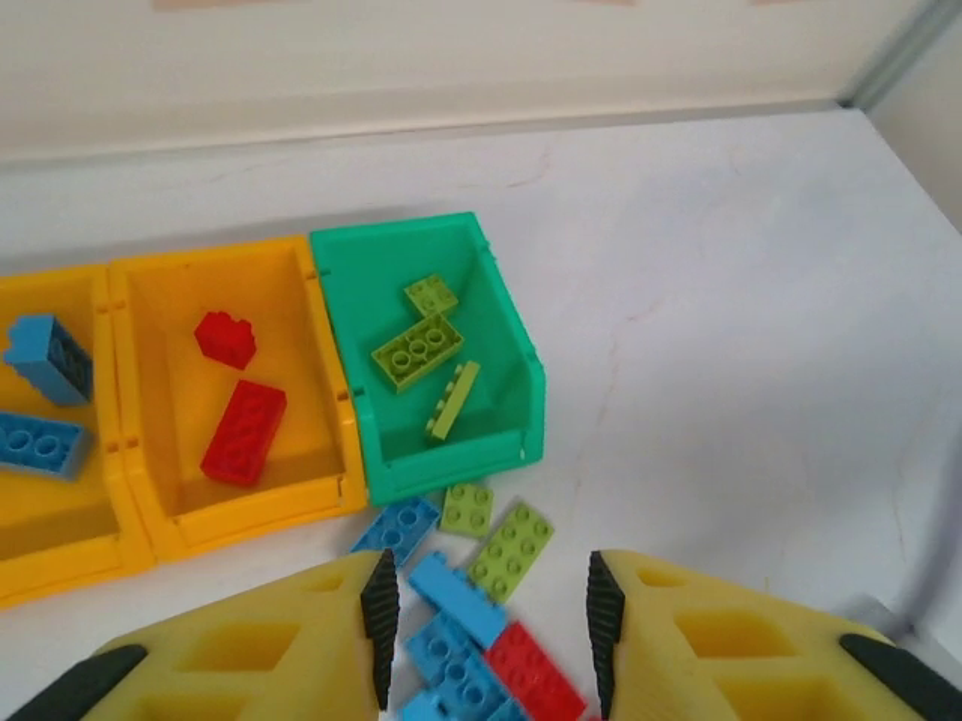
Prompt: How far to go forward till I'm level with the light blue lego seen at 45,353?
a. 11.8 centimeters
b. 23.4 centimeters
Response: b

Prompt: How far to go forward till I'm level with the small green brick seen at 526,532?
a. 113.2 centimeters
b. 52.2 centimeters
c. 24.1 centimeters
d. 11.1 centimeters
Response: c

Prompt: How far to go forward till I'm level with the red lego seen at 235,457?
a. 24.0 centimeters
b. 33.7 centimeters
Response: a

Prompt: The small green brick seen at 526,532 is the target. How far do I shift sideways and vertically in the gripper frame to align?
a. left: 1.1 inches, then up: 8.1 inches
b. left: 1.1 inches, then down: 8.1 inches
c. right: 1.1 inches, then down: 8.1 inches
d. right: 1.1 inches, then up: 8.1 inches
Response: c

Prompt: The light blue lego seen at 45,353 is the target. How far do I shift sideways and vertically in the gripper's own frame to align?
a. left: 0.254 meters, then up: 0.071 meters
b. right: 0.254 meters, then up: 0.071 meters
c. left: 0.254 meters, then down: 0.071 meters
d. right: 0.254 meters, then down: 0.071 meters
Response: c

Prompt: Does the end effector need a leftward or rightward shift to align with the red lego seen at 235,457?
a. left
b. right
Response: a

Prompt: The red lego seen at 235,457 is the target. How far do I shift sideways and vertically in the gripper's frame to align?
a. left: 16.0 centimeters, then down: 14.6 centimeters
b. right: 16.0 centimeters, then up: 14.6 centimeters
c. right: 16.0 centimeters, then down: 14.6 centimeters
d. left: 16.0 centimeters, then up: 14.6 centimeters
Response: a

